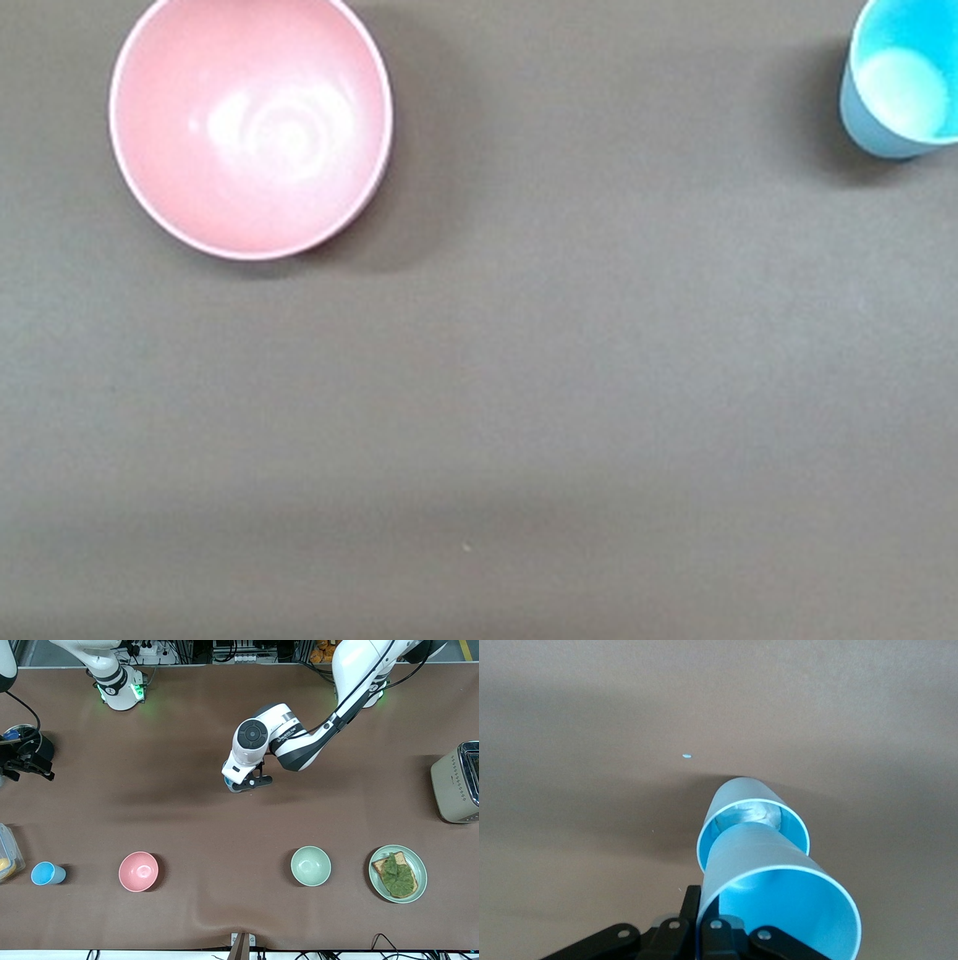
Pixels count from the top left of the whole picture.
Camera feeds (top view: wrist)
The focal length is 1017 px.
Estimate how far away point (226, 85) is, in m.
0.499
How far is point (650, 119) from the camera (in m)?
0.516
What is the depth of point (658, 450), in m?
0.529
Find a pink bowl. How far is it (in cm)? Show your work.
Pixel: (254, 106)
Opposite edges: (108, 112), (393, 112)
Size in pixels = 393 − 108 = 285 px
True size ≈ 13.5 cm
Depth = focal length × true size ÷ size in pixels = 1017 × 13.5 ÷ 285 = 48.2 cm
